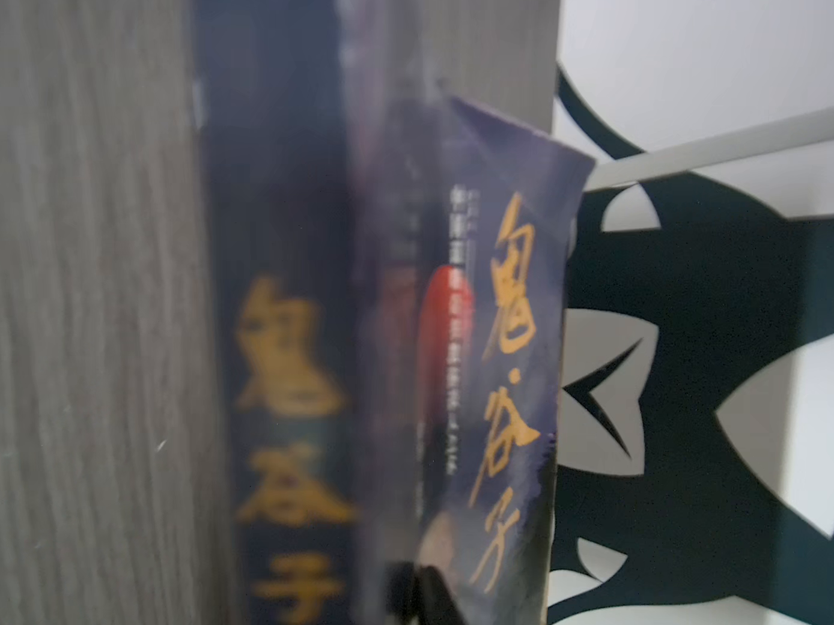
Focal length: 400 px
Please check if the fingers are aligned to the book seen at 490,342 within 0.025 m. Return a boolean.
False

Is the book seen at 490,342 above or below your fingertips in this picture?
Above

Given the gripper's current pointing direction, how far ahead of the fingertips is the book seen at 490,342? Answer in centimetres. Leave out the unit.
5.0

